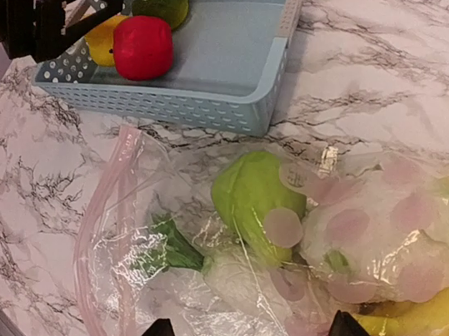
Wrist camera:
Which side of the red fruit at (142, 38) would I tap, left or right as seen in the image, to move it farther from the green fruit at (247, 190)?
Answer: Right.
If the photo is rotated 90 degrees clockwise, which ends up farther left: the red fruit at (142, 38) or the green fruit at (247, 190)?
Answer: The green fruit.
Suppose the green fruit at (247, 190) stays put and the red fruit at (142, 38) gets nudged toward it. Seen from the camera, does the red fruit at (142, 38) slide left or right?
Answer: Right.
